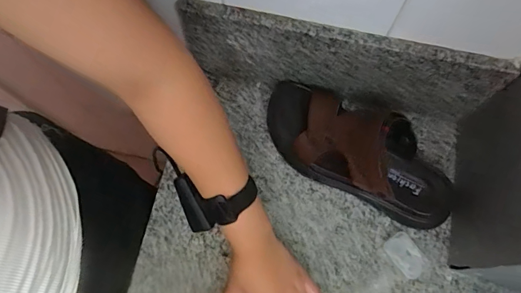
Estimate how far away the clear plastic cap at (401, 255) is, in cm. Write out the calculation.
Edge pixels: (390, 237), (420, 275)
Real size ≈ 6.5 cm
Apparent size = sqrt((420 - 390)^2 + (275 - 237)^2) = 48 px
Focal length ≈ 390 px
Distance = focal length * real size / apparent size = 390 * 6.5 / 48 = 52.8 cm
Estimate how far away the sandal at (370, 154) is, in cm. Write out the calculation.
Edge pixels: (268, 102), (452, 195)
Real size ≈ 27.9 cm
Apparent size = sqrt((452 - 268)^2 + (195 - 102)^2) = 206 px
Distance = focal length * real size / apparent size = 390 * 27.9 / 206 = 52.8 cm
